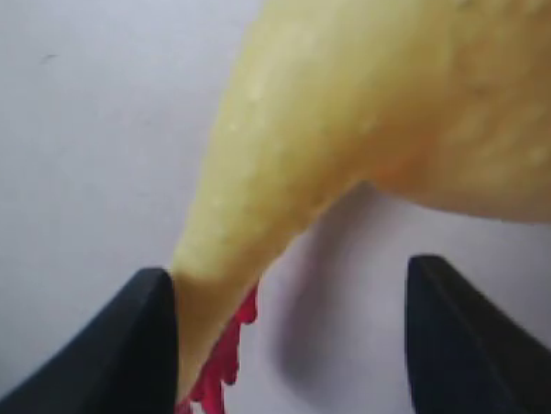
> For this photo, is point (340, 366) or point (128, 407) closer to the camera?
Point (128, 407).
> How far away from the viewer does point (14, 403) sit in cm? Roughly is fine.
Looks like 8 cm.
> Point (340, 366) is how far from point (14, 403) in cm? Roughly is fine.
~14 cm
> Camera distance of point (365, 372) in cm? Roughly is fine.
I'd say 21 cm.
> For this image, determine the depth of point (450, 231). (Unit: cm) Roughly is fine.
18 cm.
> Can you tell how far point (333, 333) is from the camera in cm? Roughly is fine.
Approximately 21 cm.
